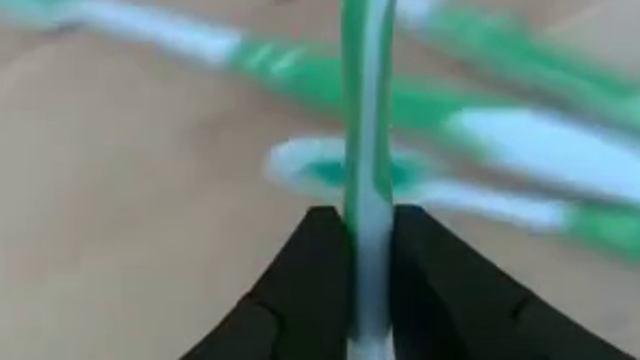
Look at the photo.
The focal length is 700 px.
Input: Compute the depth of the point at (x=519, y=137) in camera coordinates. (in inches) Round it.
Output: The depth is 6 inches.
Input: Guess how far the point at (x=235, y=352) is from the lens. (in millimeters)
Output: Its depth is about 65 millimeters.
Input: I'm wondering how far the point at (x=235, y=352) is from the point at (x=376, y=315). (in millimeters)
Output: They're about 35 millimeters apart.
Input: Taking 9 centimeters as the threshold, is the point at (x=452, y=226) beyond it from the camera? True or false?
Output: True.
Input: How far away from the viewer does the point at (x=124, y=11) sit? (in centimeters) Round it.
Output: 14 centimeters from the camera.
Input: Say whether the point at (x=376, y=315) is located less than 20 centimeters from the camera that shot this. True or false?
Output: True.
